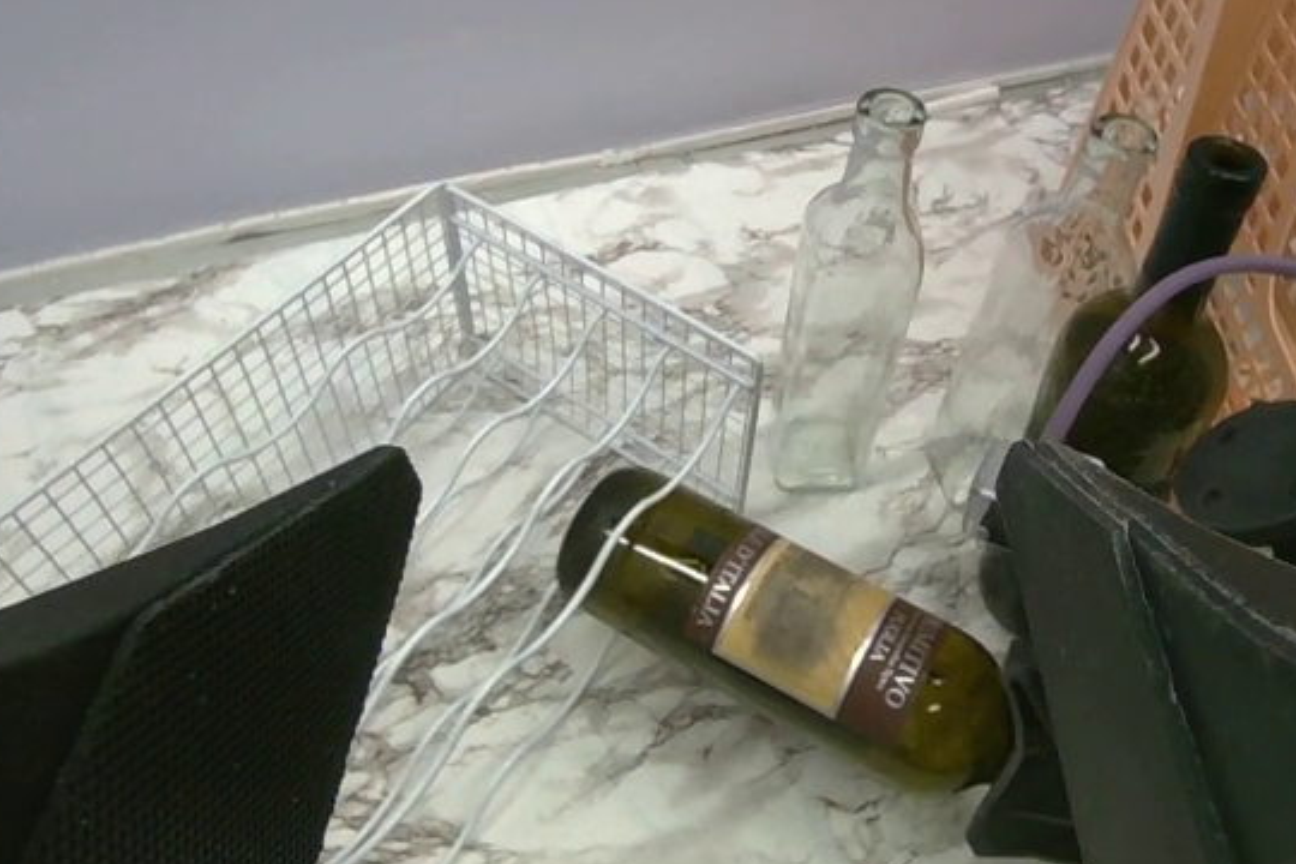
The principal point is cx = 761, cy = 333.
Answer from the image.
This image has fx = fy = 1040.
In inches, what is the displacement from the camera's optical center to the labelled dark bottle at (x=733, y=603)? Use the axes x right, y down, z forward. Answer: (-0.5, 4.5, 17.5)
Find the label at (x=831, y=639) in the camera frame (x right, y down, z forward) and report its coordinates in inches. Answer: (1.2, 5.0, 17.1)
